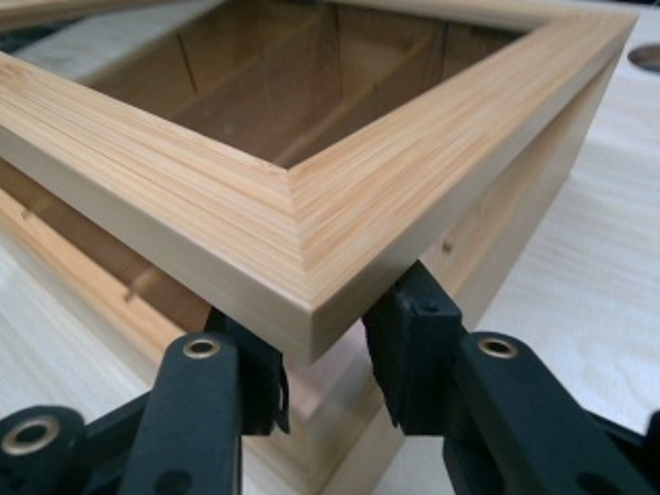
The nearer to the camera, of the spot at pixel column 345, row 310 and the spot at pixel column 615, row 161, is the spot at pixel column 345, row 310.
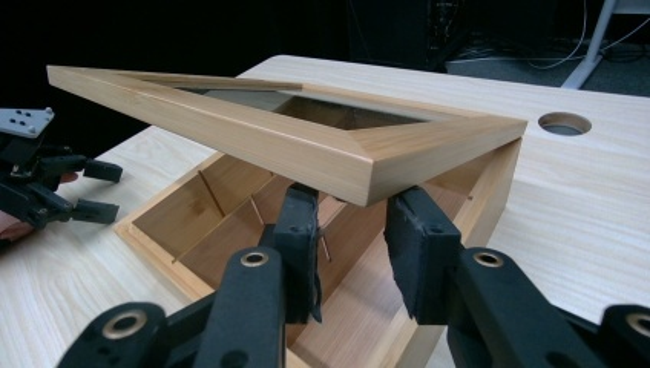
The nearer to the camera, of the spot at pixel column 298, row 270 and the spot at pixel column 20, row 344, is the spot at pixel column 298, row 270.
